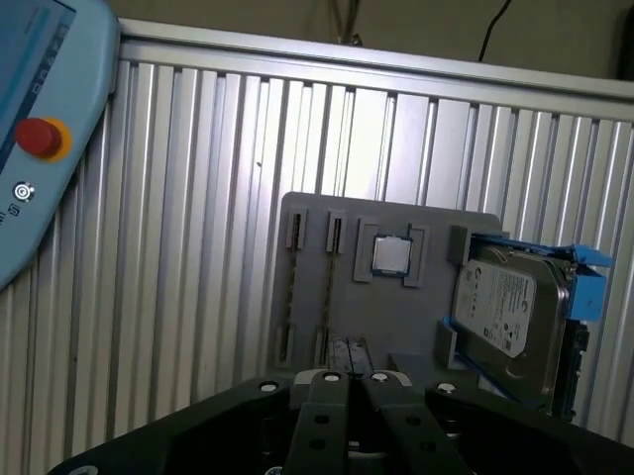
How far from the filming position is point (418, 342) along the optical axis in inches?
14.80

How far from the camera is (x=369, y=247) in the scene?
358 mm

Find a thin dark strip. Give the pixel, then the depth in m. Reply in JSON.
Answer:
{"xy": [329, 288], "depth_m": 0.364}

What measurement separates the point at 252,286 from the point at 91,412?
20.7 centimetres

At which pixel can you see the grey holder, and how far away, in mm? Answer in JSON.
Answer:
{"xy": [386, 307], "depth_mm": 371}

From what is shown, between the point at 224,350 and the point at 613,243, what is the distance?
1.298 feet

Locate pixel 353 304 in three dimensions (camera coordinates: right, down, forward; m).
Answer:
(0.033, 0.059, 0.370)

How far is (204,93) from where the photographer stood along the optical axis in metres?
0.358

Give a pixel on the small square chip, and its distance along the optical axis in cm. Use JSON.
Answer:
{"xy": [390, 255], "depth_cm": 35.6}

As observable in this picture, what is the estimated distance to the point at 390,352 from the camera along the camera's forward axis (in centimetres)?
37.6

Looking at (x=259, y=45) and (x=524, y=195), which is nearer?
(x=259, y=45)

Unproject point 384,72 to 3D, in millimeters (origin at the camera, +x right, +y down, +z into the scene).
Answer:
(62, -156, 360)

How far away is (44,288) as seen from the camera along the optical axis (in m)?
0.371

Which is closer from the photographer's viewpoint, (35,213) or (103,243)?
(35,213)

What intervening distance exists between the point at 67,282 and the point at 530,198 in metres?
0.451

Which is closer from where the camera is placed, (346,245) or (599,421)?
(346,245)

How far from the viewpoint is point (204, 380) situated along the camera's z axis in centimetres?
38.4

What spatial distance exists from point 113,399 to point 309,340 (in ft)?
0.673

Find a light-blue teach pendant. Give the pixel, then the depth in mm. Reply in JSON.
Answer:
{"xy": [39, 140], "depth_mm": 307}

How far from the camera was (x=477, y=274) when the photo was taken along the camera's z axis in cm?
32.6

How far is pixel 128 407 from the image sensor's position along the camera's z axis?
385mm
